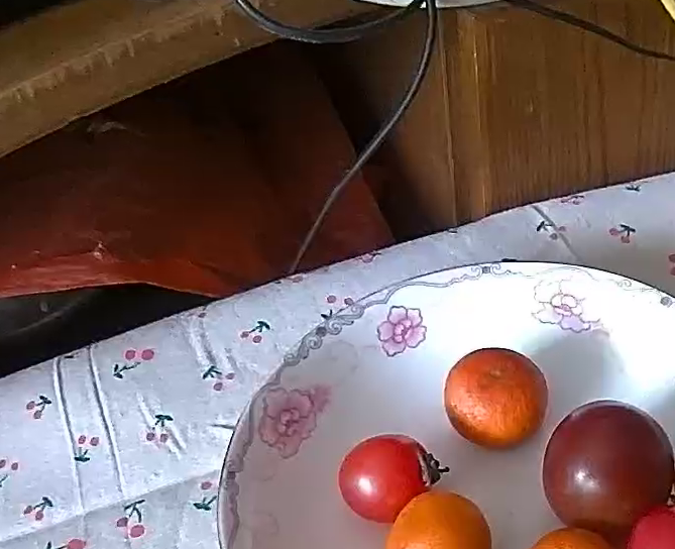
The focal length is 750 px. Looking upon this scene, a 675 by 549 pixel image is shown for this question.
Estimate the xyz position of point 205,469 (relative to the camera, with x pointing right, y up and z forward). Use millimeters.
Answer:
(-50, -71, 271)

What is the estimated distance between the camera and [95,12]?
0.927 feet

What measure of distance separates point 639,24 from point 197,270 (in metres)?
0.229

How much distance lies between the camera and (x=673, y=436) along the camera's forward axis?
234 mm

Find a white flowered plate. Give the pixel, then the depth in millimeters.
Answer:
[282, 418], 255 millimeters

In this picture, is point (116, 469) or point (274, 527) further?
point (116, 469)

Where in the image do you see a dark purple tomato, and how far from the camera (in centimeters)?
[606,468], 19.7 centimeters

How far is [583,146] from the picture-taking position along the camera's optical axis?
0.340m

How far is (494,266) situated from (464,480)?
8.5 centimetres

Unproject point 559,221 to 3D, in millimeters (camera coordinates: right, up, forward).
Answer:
(100, 26, 332)

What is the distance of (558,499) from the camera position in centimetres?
20.6

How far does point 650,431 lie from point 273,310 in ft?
0.551

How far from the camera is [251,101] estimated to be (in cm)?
47.5

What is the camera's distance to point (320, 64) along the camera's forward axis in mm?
505

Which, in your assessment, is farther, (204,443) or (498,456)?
(204,443)

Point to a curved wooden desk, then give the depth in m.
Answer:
(544, 44), 0.307 m

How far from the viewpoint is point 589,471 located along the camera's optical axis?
19.9 cm

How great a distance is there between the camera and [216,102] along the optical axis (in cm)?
43.6

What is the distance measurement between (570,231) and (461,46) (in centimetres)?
9.6

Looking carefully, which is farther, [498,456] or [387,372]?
[387,372]
